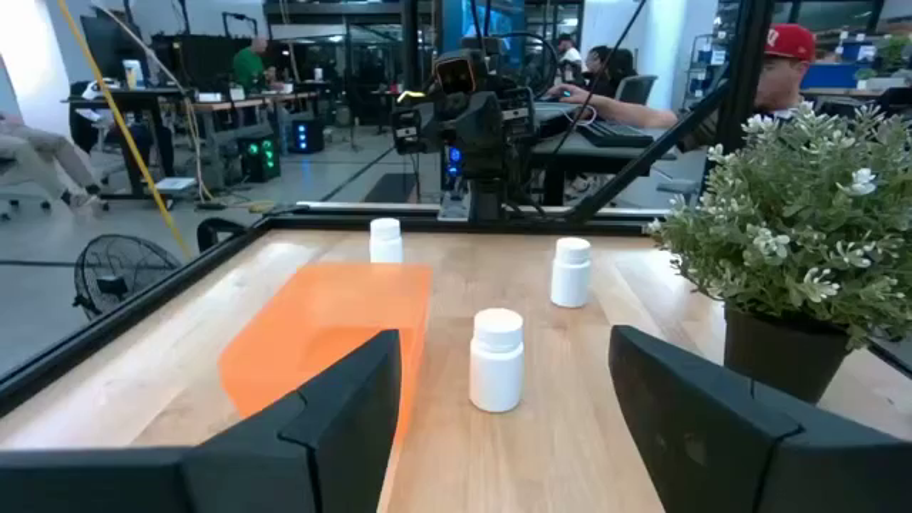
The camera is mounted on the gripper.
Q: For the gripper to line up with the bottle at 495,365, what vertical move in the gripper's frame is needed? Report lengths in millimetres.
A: Jog 128 millimetres down.
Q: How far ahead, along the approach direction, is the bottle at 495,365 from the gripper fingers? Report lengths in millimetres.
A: Around 191 millimetres forward.
